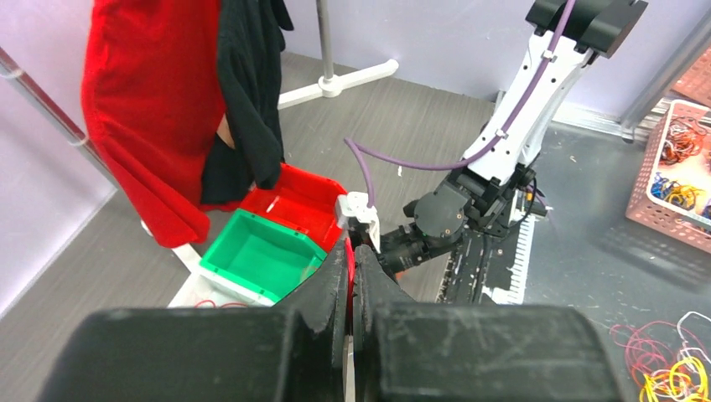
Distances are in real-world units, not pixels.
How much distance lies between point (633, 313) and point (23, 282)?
43.07 inches

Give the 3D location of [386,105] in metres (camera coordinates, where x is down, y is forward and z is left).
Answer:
(-0.239, 0.890, -0.076)

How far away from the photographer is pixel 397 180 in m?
0.772

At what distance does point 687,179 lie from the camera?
0.729 meters

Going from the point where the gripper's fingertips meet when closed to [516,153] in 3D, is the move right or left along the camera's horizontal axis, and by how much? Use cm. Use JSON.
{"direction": "right", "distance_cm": 19.8}

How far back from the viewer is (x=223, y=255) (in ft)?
2.119

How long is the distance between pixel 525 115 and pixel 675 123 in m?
0.580

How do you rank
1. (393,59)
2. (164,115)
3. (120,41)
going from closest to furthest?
(120,41) → (164,115) → (393,59)

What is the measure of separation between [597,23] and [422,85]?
1.919ft

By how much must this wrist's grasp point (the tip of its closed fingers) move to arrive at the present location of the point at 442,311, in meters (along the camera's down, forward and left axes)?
(-0.007, -0.115, -0.011)

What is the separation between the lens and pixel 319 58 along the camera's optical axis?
3.365 ft

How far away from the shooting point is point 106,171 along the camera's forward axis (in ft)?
1.816

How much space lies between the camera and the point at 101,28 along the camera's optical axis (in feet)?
1.308

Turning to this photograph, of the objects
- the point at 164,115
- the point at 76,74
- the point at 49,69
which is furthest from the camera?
the point at 76,74

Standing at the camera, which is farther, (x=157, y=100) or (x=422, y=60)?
(x=422, y=60)

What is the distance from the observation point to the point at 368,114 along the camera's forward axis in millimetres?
878

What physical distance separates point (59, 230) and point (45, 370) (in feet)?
0.861

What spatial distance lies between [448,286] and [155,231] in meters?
0.490

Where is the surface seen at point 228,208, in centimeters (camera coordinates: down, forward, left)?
(1.0, 73.3, 25.6)

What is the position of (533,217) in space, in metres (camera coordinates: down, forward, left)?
(0.028, 0.714, -0.353)

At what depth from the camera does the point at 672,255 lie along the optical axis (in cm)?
66.3

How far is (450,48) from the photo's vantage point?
0.858 metres

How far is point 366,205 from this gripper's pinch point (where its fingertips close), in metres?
0.296

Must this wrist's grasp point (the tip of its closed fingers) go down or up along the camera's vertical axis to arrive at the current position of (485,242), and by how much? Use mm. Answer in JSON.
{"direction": "down", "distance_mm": 57}

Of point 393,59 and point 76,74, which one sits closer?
point 76,74

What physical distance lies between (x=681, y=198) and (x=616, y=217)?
0.341 feet

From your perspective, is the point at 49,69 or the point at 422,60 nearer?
the point at 49,69
